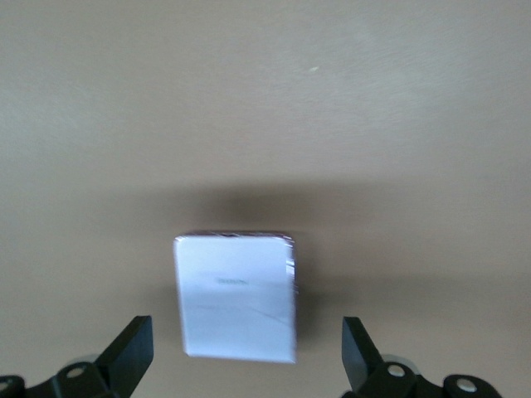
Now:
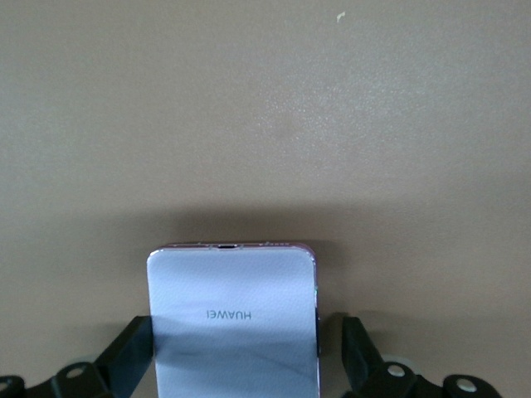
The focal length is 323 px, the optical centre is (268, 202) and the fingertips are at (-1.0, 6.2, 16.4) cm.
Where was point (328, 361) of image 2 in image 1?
[307, 304]
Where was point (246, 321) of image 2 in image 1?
[244, 286]
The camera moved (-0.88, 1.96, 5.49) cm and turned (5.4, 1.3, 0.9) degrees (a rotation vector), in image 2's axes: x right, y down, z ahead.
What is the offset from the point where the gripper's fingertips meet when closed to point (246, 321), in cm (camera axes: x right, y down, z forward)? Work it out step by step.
In image 1: (244, 286)
Lens distortion: small
With the camera's turn undone = (244, 286) rotated by (-5.4, -1.3, -0.9) degrees = (237, 320)
Disparity in x = 237 - 246 = -9 px, too small to triangulate
Depth by eye ~ 13.2 cm
Right of the camera = (x - centre x) * depth / focal length = (246 - 268) * 13.2 / 323 = -0.9 cm
Down from the camera = (y - centre y) * depth / focal length = (321 - 202) * 13.2 / 323 = 4.9 cm
From the fingertips = (right, down, depth) - fingertips = (-0.9, 4.9, 13.2) - (-1.0, 6.2, 16.4) = (0.1, -1.3, -3.2) cm
If I closed now, would that point be between the fingertips? maybe
